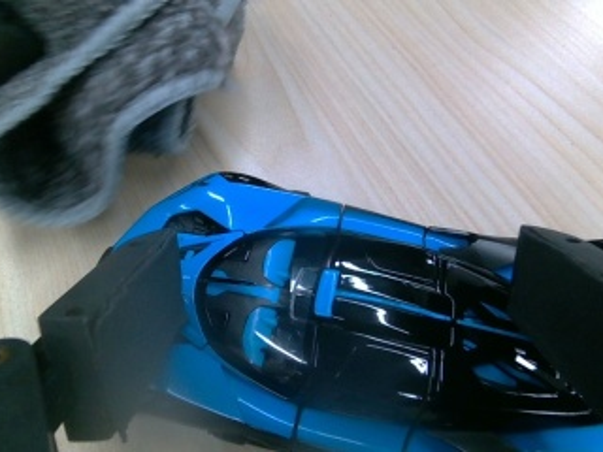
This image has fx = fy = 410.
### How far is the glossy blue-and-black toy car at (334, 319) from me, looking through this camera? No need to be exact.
9 centimeters

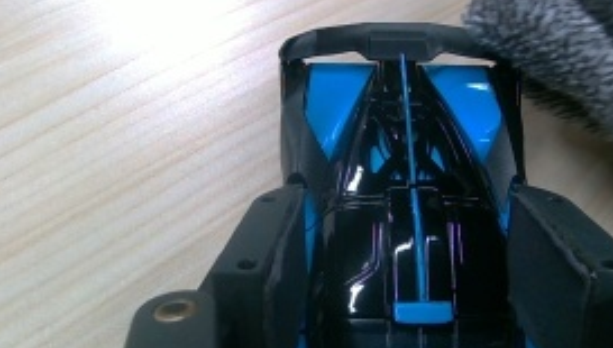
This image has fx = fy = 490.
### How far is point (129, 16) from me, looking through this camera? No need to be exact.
20 centimeters

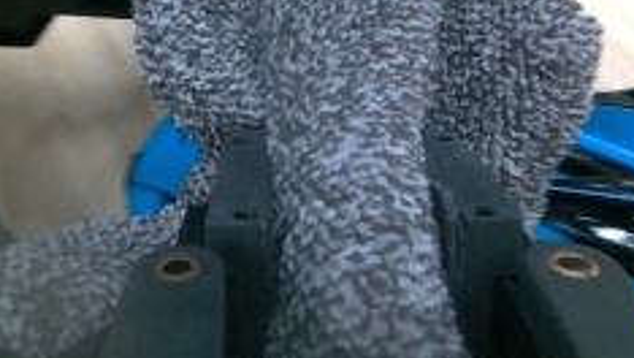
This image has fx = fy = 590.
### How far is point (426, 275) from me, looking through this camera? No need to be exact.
7 centimeters

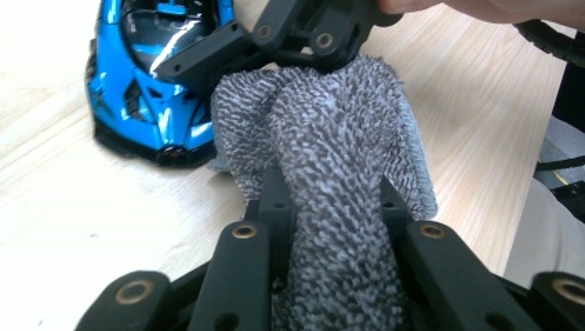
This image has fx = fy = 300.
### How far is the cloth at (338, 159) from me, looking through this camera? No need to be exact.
7 centimeters

